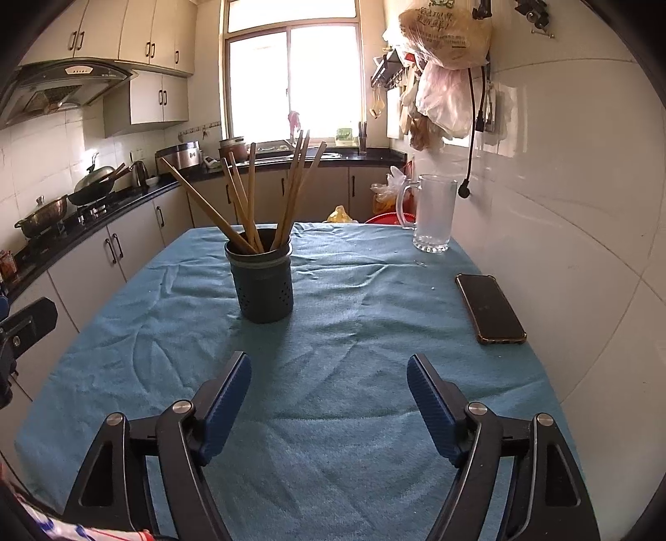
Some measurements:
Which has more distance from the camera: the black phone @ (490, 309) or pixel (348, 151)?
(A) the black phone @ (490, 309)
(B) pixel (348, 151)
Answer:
B
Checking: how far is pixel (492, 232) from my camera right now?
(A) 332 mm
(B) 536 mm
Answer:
B
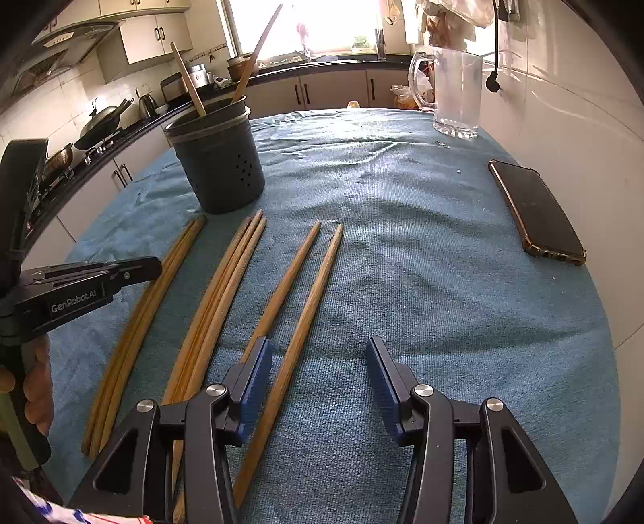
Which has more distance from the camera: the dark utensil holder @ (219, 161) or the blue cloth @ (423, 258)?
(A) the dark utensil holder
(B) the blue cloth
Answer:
A
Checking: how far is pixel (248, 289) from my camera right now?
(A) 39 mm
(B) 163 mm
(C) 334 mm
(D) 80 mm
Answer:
B
